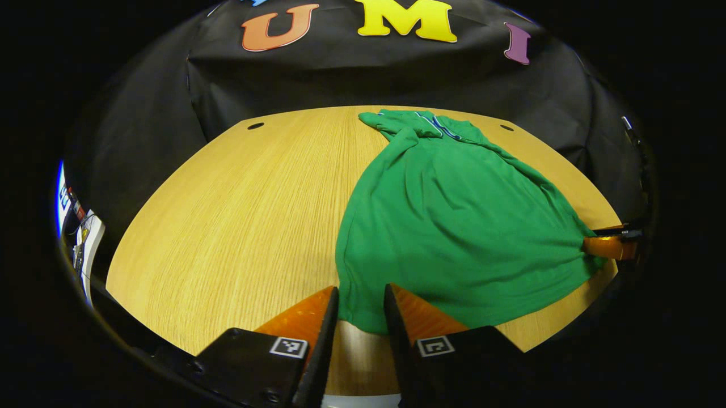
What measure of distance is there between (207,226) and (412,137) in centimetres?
36.5

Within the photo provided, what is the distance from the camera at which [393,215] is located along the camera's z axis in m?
0.193

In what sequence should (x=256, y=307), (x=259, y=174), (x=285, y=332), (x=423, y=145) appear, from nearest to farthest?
(x=285, y=332)
(x=256, y=307)
(x=259, y=174)
(x=423, y=145)

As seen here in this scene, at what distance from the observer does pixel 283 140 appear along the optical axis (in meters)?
0.341

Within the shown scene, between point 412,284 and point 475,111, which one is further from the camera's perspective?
point 475,111

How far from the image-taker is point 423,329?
0.075 m

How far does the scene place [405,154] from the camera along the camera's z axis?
26.9cm

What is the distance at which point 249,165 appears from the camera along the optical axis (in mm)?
276

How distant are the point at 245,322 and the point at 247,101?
77.4cm

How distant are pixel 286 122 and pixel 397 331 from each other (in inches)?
21.70

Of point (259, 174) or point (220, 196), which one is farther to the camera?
point (259, 174)

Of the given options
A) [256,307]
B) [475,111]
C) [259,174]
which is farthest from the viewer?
[475,111]

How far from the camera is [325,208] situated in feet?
0.671

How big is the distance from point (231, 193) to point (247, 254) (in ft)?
0.425

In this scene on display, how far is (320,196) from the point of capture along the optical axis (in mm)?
219

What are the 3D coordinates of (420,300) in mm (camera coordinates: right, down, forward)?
(42, 75, 110)

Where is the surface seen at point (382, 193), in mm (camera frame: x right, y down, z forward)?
(25, -20, 217)

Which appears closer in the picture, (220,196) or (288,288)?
(288,288)

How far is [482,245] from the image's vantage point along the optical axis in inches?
6.07

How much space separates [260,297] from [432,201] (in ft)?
0.700

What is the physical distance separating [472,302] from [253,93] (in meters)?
0.848

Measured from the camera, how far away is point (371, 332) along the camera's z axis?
0.369 feet

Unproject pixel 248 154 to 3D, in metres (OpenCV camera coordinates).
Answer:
(-0.233, -0.124, 0.305)
